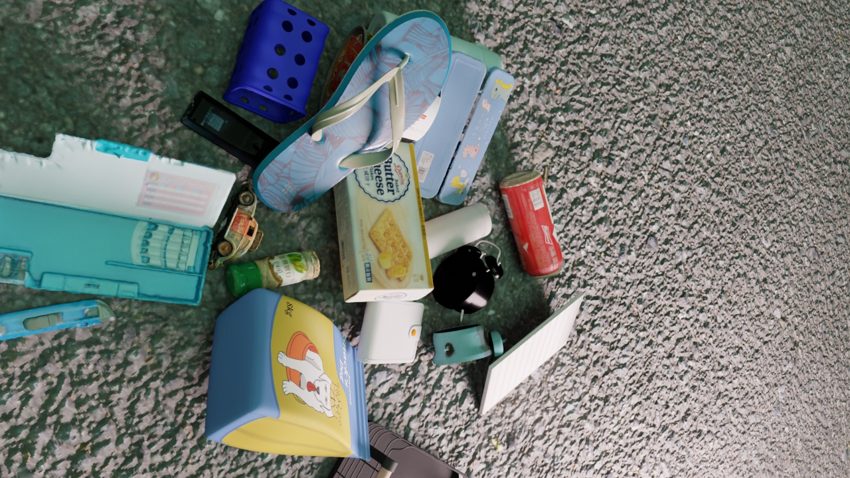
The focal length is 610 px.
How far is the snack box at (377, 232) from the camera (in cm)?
78.5
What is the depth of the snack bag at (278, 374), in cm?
72.4
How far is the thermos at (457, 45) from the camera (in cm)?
86.2
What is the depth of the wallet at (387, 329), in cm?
83.4
